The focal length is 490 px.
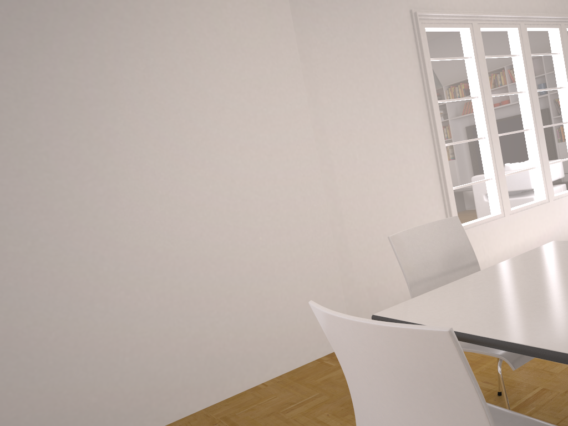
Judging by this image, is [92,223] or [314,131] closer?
[92,223]

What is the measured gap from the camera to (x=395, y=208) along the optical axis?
4118mm

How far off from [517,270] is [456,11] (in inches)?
135

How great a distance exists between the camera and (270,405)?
2.84 m

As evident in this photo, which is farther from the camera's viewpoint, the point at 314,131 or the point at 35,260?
the point at 314,131

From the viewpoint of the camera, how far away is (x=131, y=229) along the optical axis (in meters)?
2.80

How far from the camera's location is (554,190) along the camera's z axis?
5.45 meters

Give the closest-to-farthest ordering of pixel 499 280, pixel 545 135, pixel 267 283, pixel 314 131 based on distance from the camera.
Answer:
pixel 499 280
pixel 267 283
pixel 314 131
pixel 545 135

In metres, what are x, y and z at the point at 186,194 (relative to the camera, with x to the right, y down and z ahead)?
(-0.59, -0.05, 2.98)

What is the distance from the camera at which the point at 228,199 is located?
3123mm

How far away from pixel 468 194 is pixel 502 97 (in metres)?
1.17

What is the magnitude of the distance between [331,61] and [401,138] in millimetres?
917

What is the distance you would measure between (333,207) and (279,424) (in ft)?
5.55

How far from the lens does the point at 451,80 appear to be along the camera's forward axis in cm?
466

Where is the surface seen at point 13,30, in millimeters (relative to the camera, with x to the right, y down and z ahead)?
(-1402, -892, 2544)

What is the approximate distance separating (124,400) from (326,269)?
1.54m

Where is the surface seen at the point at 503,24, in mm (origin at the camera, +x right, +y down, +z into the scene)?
(2259, -1833, 5064)

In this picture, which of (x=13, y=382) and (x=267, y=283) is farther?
(x=267, y=283)

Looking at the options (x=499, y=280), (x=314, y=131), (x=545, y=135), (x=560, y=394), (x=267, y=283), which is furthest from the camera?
(x=545, y=135)

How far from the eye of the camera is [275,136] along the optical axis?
131 inches

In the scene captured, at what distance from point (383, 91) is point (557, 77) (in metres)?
2.78

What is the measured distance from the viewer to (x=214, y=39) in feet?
10.3

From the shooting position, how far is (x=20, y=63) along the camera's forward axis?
2554 mm
